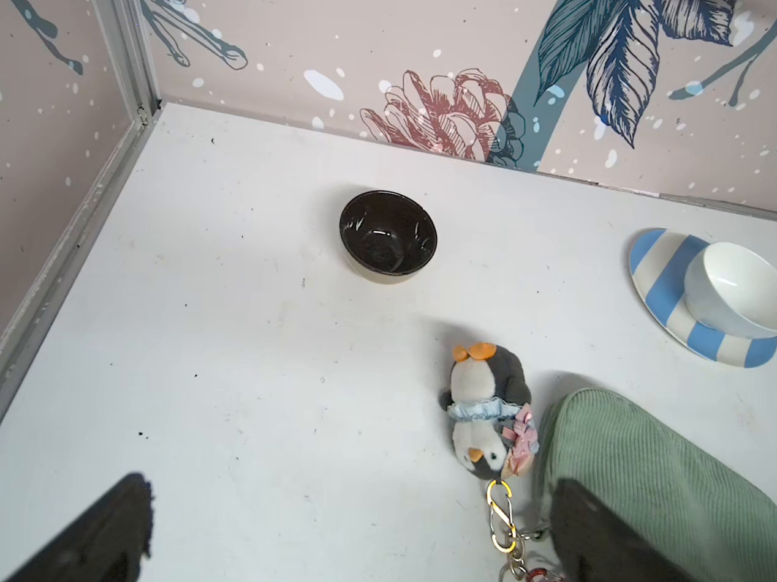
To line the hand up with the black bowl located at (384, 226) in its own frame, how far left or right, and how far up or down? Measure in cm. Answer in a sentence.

Move 3.7 centimetres right and 10.7 centimetres down.

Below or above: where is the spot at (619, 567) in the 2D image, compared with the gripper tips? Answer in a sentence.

The spot at (619, 567) appears below the gripper tips in the 2D image.

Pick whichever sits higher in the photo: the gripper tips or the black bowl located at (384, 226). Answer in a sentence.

In the photo, the black bowl located at (384, 226) appears higher than the gripper tips.

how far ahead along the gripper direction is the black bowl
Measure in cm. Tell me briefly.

Estimated 41.0 centimetres.

